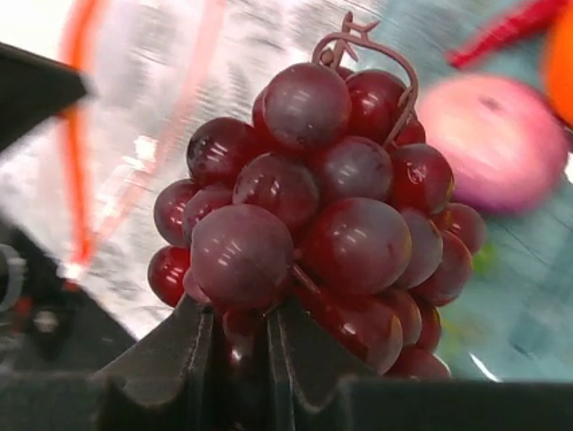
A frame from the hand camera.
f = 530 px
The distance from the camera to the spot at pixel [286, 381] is 3.0 in.
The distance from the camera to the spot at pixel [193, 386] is 2.9 in.
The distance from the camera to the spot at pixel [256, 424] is 4.1 in.
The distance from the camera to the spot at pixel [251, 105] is 15.1 in.
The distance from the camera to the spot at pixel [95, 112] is 18.4 in.
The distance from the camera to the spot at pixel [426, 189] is 5.2 in.
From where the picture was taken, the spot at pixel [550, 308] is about 11.1 in away.
